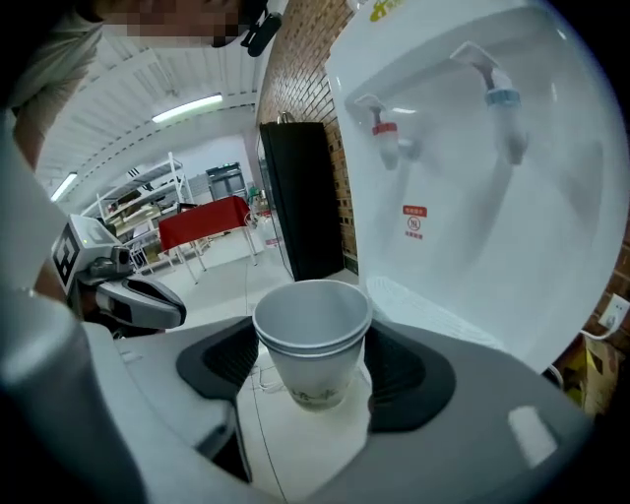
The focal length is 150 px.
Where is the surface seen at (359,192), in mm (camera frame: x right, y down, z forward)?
(75, -85, 216)

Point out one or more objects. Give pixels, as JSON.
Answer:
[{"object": "dispenser", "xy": [473, 196]}, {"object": "cup", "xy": [313, 339]}]

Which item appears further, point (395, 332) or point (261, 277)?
point (261, 277)

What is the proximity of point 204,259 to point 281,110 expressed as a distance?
2.403 metres

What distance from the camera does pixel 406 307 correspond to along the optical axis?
0.590ft

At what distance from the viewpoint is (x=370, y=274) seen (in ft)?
0.843

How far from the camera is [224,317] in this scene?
0.870 metres

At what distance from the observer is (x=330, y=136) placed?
0.785 m

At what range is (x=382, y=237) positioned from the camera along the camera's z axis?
0.224 meters

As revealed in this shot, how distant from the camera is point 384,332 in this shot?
6.3 cm

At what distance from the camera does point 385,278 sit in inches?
9.47

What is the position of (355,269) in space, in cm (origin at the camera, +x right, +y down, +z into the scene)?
(31.3, 15.0, 101.0)

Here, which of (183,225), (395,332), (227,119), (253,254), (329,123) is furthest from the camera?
(227,119)

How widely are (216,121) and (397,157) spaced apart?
4.165 meters

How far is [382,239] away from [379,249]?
0.062 ft

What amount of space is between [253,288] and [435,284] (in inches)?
47.36

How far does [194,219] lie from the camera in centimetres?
113.6

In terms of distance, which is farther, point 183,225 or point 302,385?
point 183,225
